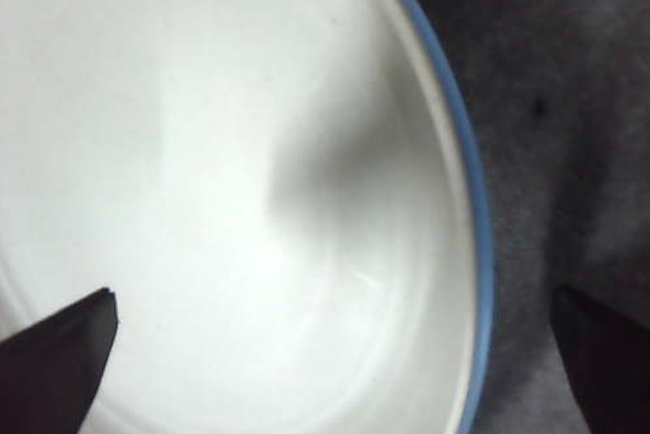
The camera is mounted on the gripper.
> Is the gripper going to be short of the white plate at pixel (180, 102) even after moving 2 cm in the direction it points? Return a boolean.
True
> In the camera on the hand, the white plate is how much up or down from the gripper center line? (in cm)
2.9 cm up.
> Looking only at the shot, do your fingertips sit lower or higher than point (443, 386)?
Higher.
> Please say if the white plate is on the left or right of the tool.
Left.
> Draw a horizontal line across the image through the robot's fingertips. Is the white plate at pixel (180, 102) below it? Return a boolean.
False.
